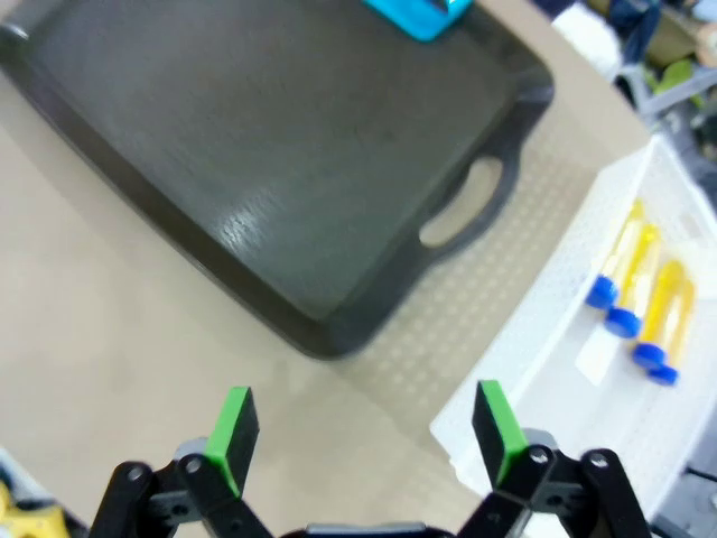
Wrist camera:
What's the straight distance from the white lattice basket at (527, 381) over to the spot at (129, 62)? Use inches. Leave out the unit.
13.2

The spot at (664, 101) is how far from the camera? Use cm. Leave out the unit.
114.2

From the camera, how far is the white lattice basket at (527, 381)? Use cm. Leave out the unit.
20.9

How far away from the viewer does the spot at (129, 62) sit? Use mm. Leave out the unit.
231

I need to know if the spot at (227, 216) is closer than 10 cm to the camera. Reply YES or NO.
NO.

